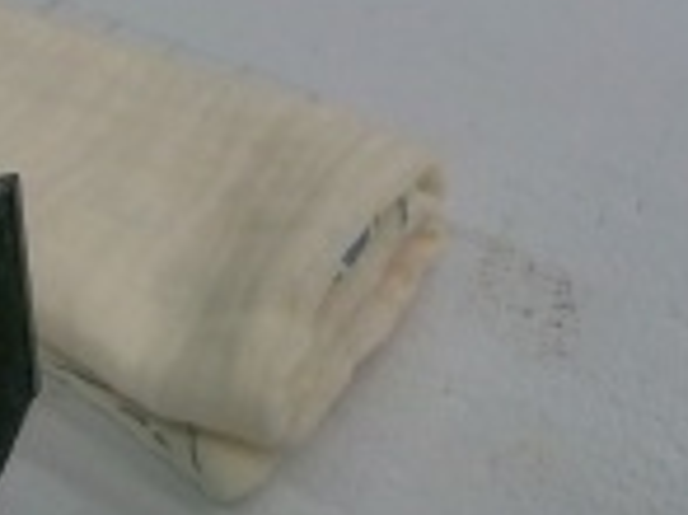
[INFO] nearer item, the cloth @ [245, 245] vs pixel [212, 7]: The cloth @ [245, 245]
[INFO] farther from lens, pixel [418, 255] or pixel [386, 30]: Pixel [386, 30]
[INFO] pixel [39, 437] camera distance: 17 cm
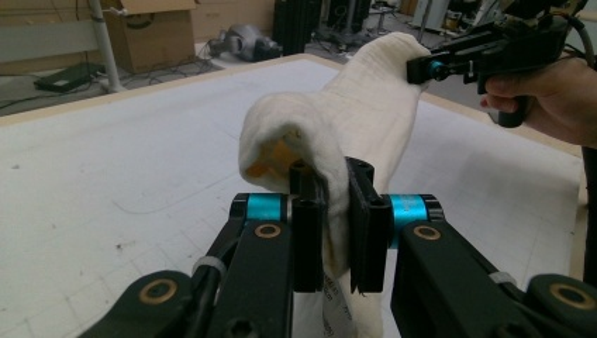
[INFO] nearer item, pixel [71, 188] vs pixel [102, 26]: Pixel [71, 188]
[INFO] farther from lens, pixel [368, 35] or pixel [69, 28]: Pixel [368, 35]
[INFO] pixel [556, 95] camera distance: 28 cm
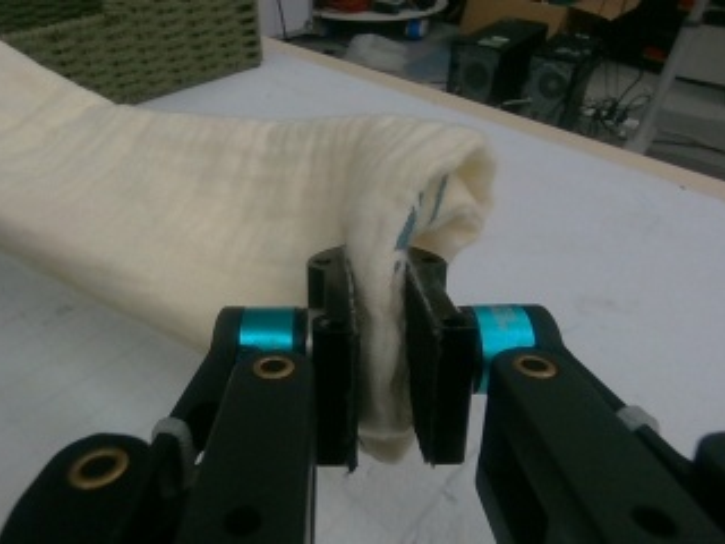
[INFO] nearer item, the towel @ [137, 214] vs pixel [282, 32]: The towel @ [137, 214]
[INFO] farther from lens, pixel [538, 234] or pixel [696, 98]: Pixel [696, 98]
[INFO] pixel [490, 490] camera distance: 8 cm
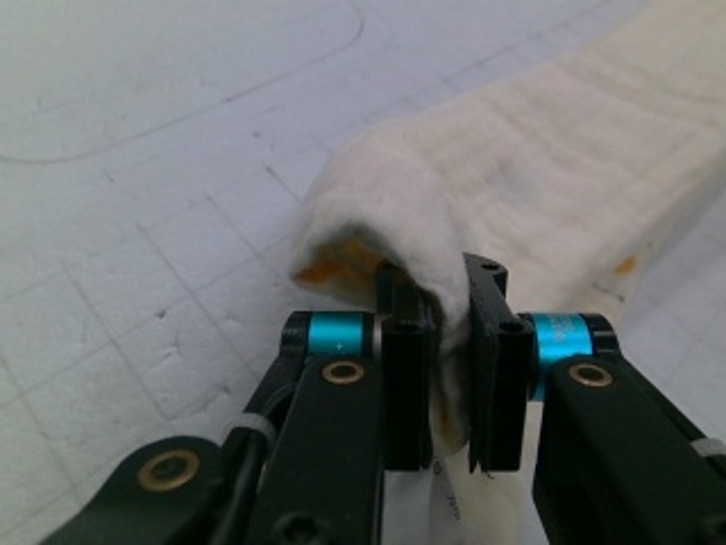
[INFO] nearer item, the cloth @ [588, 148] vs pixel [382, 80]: The cloth @ [588, 148]
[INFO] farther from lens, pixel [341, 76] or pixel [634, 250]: Pixel [341, 76]
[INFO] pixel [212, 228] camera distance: 14 cm
